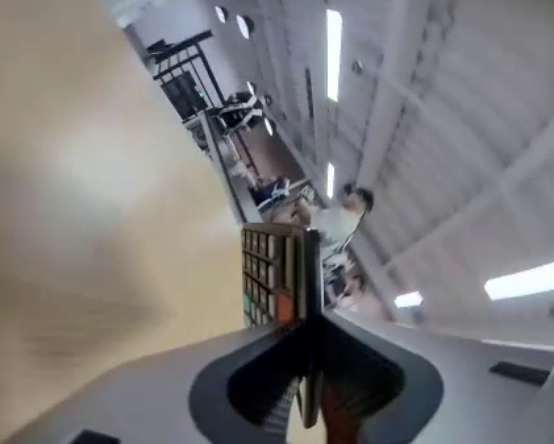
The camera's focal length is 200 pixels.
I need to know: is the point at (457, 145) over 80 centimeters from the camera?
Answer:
Yep
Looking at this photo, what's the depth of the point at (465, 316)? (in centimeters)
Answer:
229.5 centimeters, roughly.
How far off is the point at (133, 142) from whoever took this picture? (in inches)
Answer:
About 11.1 inches from the camera.
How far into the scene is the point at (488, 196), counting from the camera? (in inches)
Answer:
That's 49.4 inches.
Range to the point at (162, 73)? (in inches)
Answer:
97.2 inches from the camera.
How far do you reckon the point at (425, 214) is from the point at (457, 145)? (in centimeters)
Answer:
About 129.5 centimeters, straight-line.
